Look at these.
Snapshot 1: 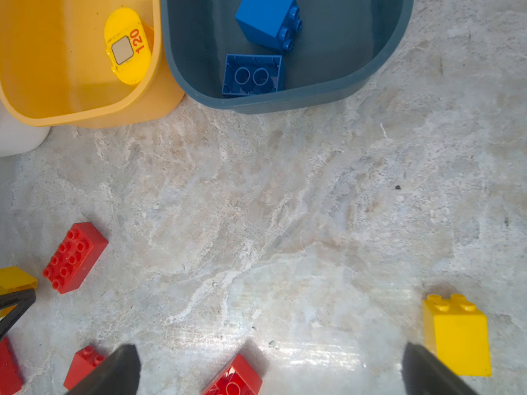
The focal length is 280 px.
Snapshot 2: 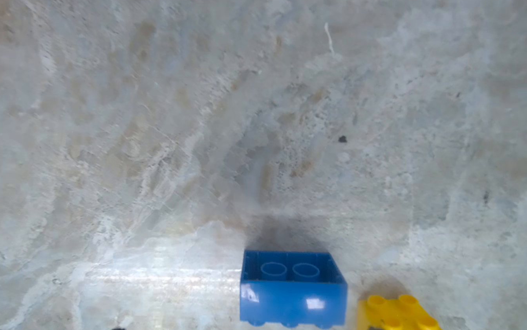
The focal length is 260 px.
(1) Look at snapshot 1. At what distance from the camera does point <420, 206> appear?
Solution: 0.218 m
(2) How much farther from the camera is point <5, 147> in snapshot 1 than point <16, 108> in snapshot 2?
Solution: 0.148 m
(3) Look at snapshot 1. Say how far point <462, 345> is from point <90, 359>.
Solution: 0.335 m
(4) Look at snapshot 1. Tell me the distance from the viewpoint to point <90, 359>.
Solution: 0.291 m
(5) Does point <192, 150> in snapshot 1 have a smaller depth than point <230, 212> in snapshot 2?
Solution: no
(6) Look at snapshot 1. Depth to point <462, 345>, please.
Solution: 0.182 m
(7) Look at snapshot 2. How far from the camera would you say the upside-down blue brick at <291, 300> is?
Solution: 0.115 m
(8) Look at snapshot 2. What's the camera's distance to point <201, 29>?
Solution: 0.132 m
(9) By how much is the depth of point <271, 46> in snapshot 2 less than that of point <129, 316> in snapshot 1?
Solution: 0.158 m
